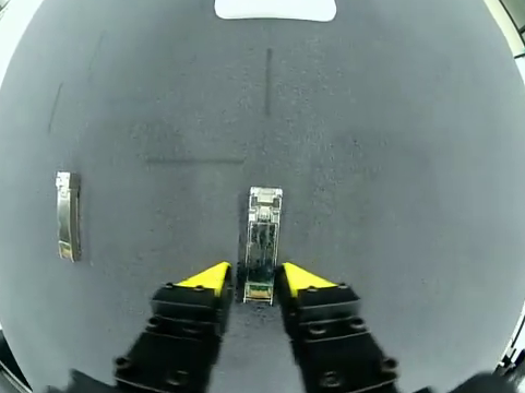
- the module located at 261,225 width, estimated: 0.6 inches.
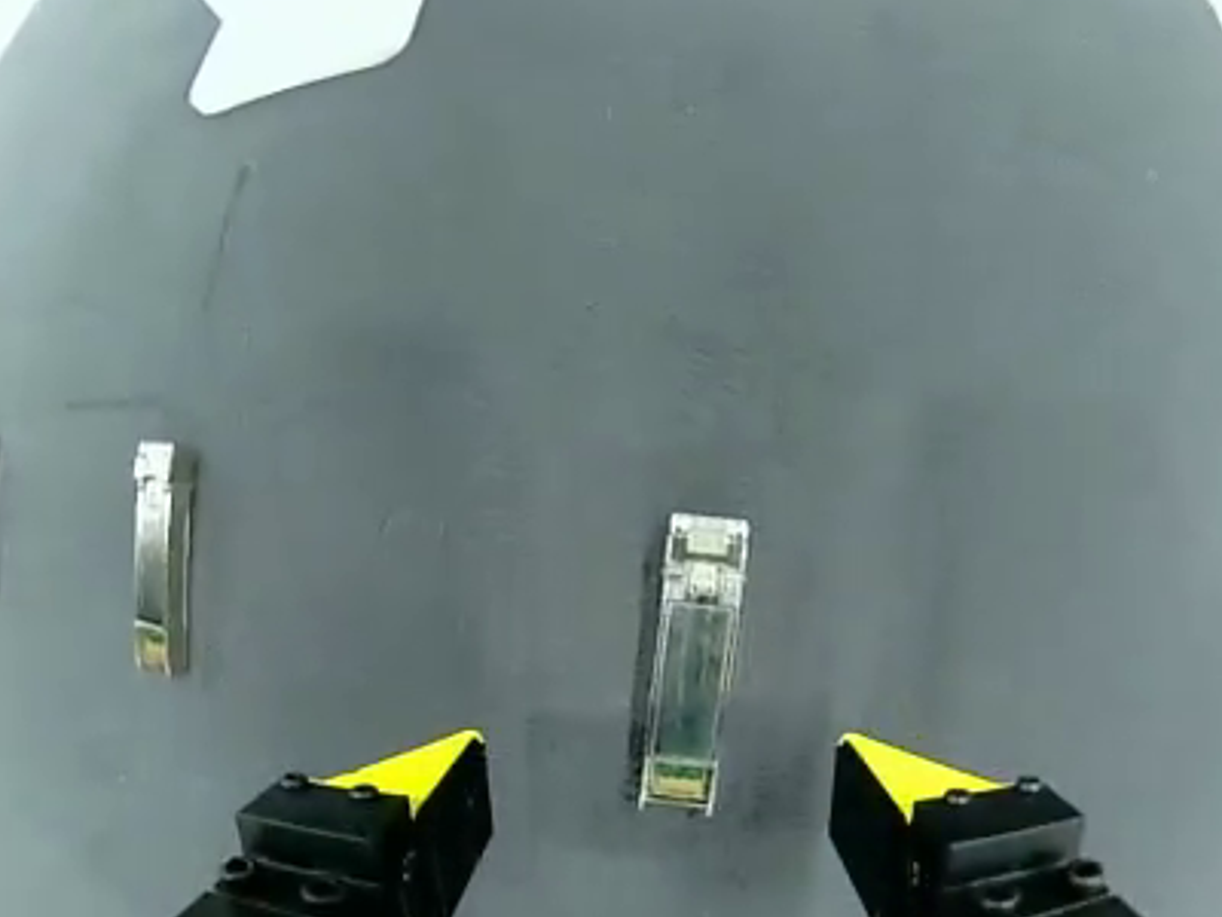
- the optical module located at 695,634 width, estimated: 0.6 inches.
